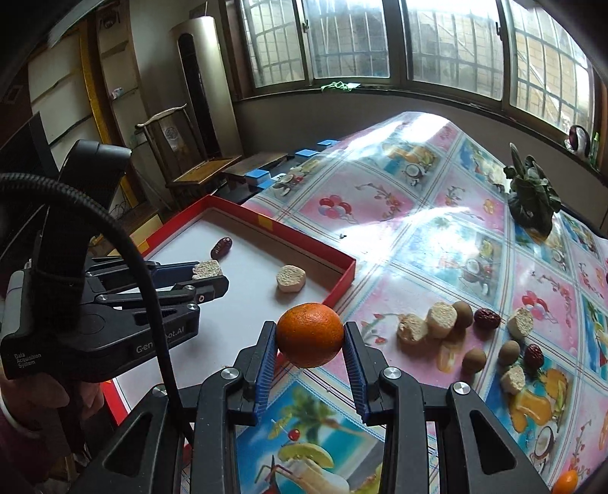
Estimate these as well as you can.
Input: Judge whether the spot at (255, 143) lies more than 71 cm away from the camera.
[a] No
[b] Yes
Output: b
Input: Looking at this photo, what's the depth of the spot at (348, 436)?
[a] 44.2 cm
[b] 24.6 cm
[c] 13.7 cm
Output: c
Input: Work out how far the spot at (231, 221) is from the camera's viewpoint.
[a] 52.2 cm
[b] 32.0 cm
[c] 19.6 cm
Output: b
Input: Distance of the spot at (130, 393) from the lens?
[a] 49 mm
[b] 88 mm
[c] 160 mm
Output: c
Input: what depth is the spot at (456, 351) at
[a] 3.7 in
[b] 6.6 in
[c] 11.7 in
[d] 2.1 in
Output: b
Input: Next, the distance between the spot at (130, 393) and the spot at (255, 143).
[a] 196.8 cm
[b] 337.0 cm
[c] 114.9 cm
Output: a
